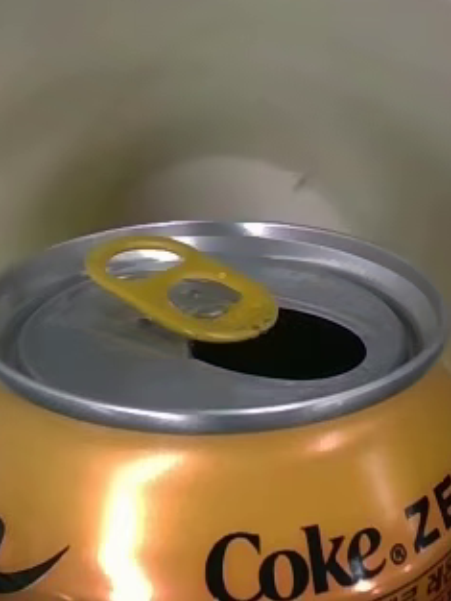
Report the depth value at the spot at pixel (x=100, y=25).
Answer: 20.1 cm.
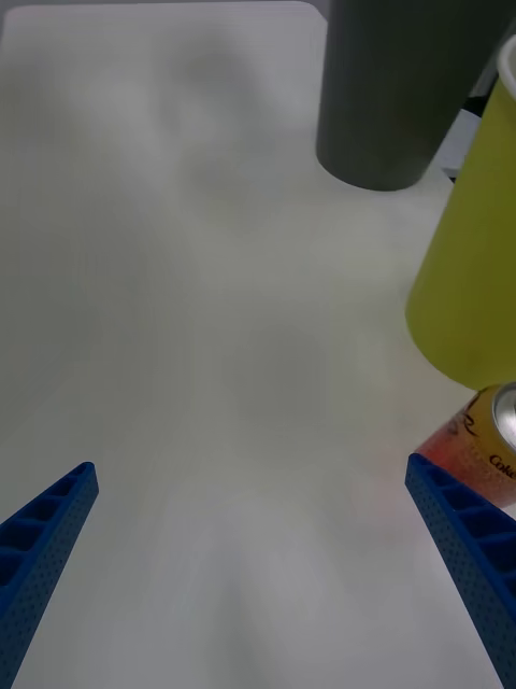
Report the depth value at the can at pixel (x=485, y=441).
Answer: 24.2 cm.
